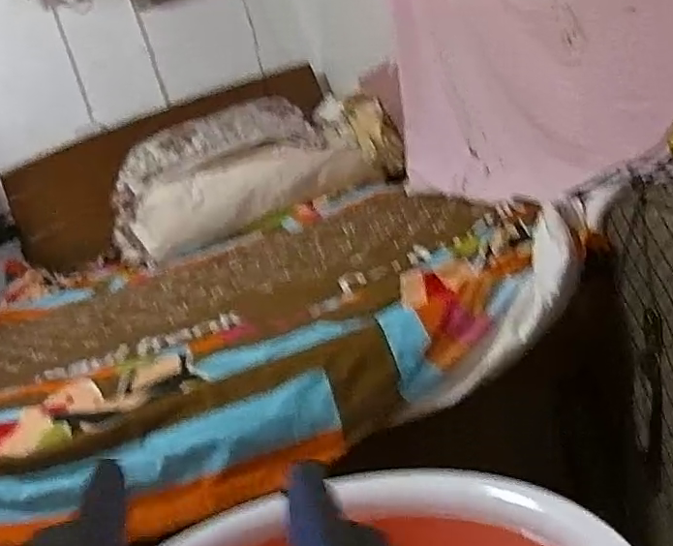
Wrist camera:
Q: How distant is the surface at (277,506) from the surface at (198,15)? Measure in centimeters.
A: About 248.1 centimeters apart.
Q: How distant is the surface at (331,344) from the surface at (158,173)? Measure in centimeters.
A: About 151.2 centimeters apart.
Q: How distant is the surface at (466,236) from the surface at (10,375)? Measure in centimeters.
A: About 92.9 centimeters apart.
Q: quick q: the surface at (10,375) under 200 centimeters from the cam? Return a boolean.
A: True
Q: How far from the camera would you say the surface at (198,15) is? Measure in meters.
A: Looks like 2.386 meters.
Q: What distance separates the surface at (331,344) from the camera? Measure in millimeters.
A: Depth: 638 millimeters.
